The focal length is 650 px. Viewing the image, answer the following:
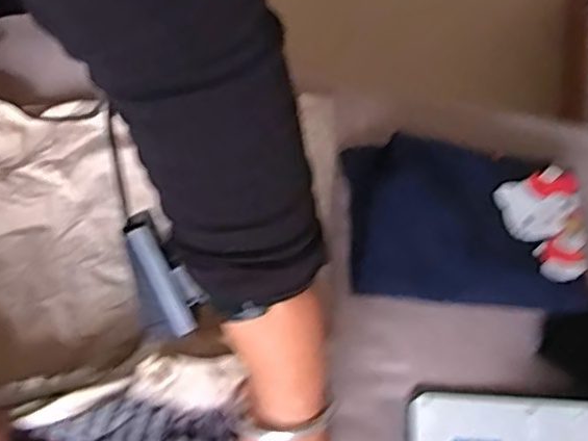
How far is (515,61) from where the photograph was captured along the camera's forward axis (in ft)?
5.07

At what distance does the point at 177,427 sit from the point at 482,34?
1.37m

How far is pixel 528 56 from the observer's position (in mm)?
1532

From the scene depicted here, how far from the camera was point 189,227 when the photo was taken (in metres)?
0.32

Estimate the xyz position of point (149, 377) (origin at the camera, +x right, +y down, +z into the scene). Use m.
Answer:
(-0.096, 0.104, 0.424)

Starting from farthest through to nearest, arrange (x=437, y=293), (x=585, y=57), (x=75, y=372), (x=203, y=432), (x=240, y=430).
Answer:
(x=585, y=57)
(x=437, y=293)
(x=75, y=372)
(x=203, y=432)
(x=240, y=430)

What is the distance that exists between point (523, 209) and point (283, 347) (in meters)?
0.29

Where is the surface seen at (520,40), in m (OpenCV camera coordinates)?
(0.519, -0.414, 1.530)

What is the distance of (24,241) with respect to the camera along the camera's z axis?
524 millimetres

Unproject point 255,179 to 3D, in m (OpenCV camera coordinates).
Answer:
(-0.018, -0.019, 0.298)

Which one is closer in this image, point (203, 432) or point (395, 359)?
point (203, 432)

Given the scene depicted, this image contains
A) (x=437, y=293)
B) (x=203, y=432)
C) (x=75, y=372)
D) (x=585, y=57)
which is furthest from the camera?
(x=585, y=57)

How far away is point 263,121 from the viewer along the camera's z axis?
288 mm

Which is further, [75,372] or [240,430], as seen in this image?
[75,372]

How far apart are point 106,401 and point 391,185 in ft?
0.88

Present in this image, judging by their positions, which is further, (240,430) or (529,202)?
(529,202)

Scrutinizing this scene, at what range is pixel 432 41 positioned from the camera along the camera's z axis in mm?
1597

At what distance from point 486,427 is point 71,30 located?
409mm

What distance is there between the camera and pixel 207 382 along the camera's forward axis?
0.42 metres

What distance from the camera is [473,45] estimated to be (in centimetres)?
156.7

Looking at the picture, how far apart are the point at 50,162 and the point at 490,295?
0.38m

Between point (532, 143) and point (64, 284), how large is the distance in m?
0.43

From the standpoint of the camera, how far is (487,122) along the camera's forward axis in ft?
2.05
